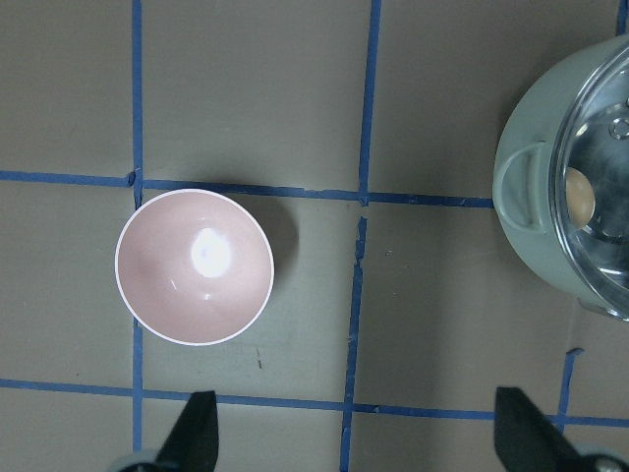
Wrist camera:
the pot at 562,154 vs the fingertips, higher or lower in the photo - higher
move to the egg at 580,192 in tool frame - right: 21.5 cm, up: 7.0 cm and forward: 24.8 cm
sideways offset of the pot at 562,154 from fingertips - right: 16.9 cm
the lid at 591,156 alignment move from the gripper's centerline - right: 24.7 cm and up: 10.3 cm
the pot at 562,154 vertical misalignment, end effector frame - up: 9.8 cm
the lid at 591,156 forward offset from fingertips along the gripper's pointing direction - 29.0 cm
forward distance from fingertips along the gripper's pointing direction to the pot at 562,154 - 19.3 cm
